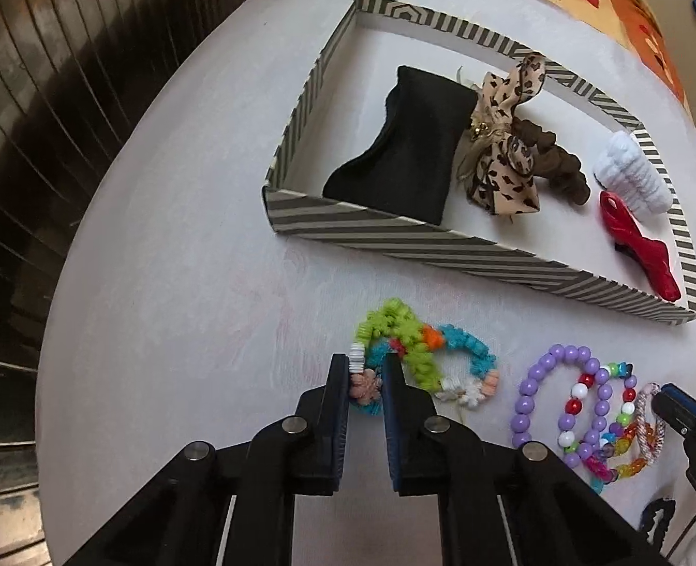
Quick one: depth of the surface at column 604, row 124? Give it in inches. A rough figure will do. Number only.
9
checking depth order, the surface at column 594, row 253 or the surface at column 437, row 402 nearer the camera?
surface at column 437, row 402
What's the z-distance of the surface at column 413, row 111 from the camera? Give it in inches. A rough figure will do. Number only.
5
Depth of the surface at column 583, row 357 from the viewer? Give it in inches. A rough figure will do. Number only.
5
